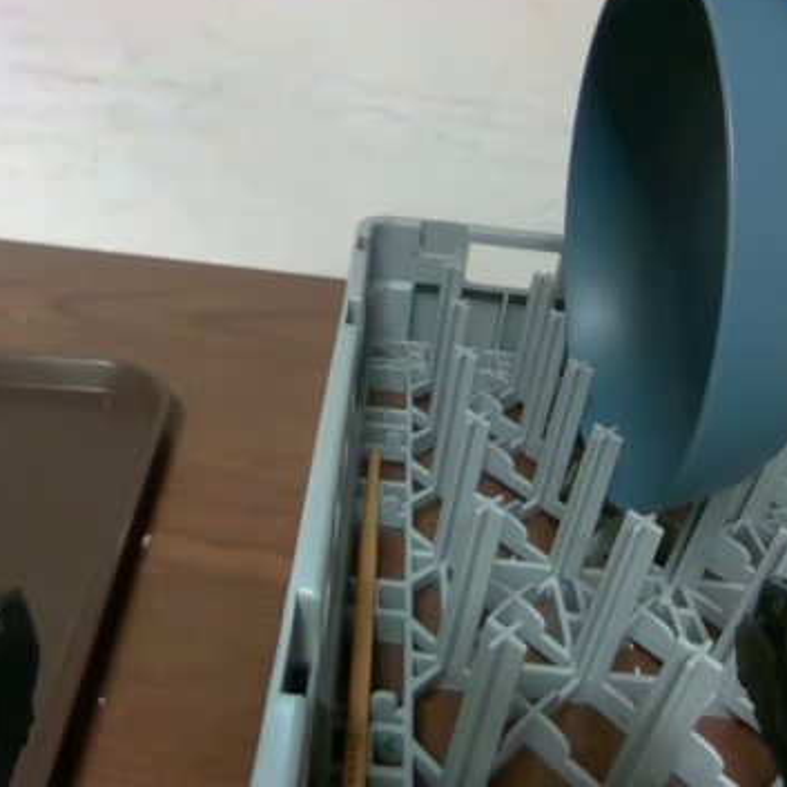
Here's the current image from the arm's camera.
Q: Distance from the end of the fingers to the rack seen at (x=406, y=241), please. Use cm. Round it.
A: 39cm
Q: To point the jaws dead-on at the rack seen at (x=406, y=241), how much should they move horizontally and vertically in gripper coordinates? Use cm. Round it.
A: right: 2cm, down: 4cm
